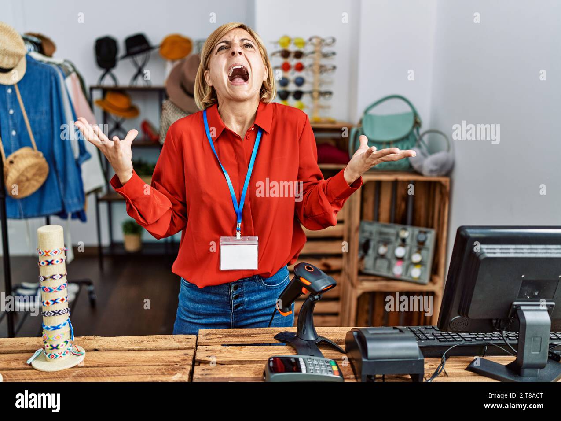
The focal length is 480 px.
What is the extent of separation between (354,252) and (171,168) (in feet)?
5.17

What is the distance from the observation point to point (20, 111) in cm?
278

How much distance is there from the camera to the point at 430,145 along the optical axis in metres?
3.11

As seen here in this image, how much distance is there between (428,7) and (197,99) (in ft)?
6.44

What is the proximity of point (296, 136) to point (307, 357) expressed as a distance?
77cm

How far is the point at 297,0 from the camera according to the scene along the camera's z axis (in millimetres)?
3289

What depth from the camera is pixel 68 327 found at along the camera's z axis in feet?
3.98

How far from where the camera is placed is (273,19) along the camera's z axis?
330cm

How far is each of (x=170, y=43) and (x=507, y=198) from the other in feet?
11.9

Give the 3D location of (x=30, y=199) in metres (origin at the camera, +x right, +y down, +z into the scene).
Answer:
(-1.52, -0.07, 2.89)

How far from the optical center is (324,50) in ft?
11.0

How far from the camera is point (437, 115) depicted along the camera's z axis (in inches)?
118

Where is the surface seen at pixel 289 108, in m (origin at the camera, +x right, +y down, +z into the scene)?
(0.03, -0.36, 1.67)

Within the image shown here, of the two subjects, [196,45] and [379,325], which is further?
[196,45]

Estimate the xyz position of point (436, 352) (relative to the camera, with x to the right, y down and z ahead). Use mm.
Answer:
(423, 387, 1297)

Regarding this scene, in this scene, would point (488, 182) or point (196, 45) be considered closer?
point (488, 182)

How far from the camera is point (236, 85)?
1.52 m

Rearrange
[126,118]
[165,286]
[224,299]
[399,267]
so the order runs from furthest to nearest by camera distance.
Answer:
1. [126,118]
2. [165,286]
3. [399,267]
4. [224,299]

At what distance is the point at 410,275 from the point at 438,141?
0.85 m

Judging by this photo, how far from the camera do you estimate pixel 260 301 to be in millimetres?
1582
